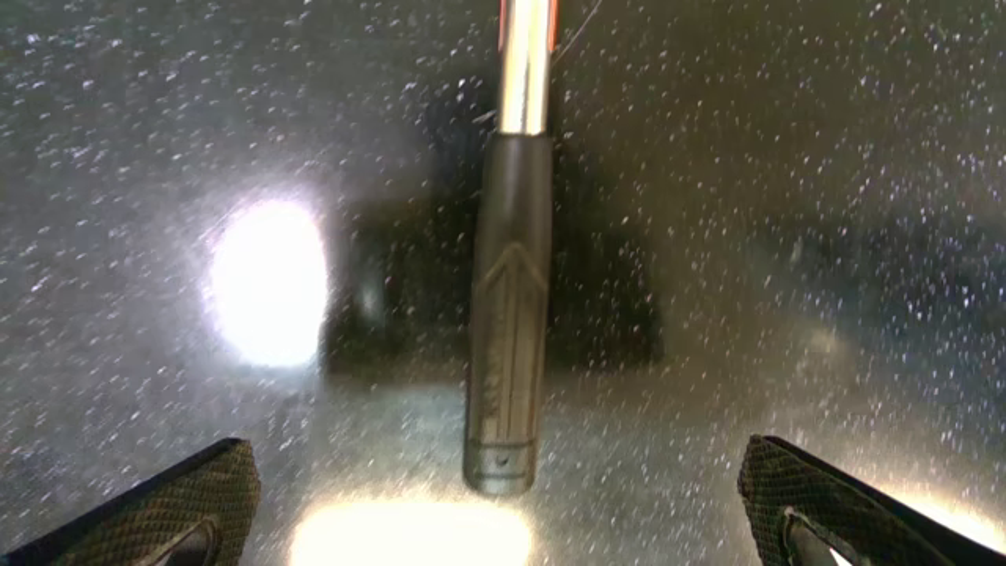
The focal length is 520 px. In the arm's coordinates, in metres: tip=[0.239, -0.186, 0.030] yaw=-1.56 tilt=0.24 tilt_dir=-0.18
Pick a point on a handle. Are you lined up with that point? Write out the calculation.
Handle: pixel (510, 346)
Spot straight below the gripper: (499, 412)
Gap right in the image: about 0.002 m
Gap up in the image: about 0.015 m
Image right, in the arm's axes = (cos(yaw), sin(yaw)) = (cos(-1.56), sin(-1.56)) = (0.011, -1.000)
Image up, in the arm's axes = (-sin(yaw), cos(yaw)) = (1.000, 0.011)
Move = gap right * image right + gap up * image up = 0.002 * (0.011, -1.000) + 0.015 * (1.000, 0.011) = (0.015, -0.002) m
Target = tip + move = (0.239, -0.186) + (0.015, -0.002) = (0.254, -0.188) m
Distance to move = sqrt(0.015^2 + (-0.002)^2) = 0.015 m
Lined up (within 0.02 m)? 0.015 < 0.02, so yes
